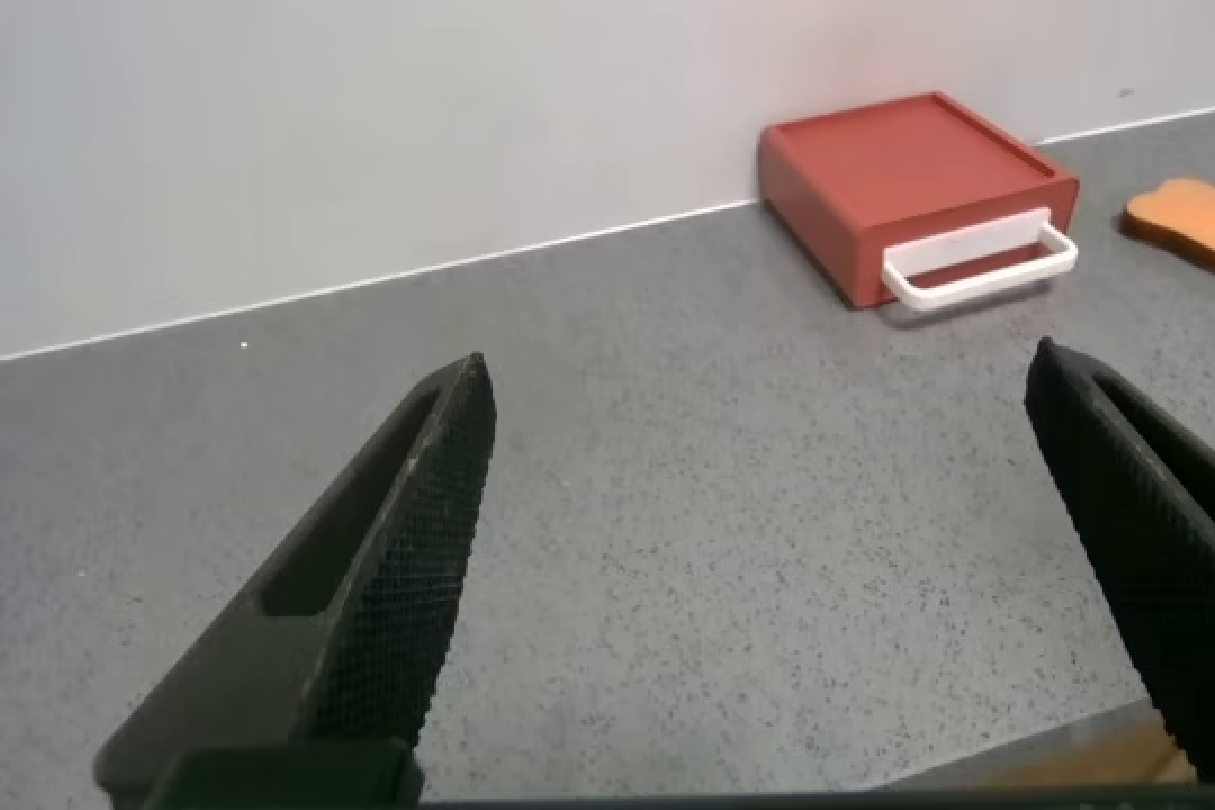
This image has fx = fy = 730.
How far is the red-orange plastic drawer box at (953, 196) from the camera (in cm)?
59.2
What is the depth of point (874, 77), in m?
0.71
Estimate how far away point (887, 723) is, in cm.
35.9
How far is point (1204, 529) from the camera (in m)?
0.08
